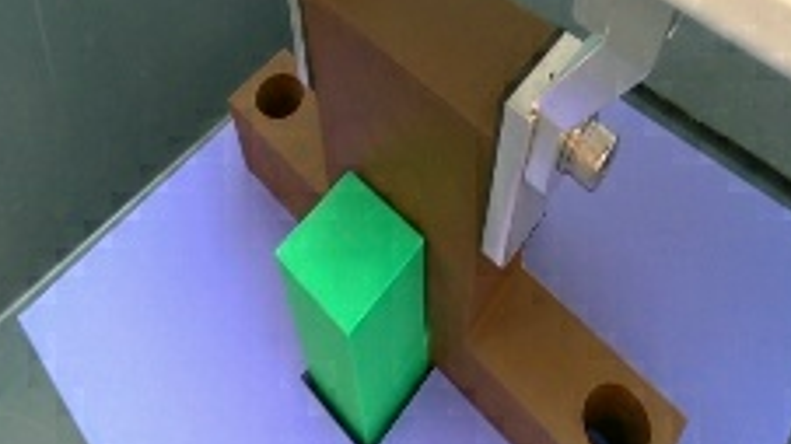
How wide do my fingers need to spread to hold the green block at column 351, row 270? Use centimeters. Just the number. 3.7
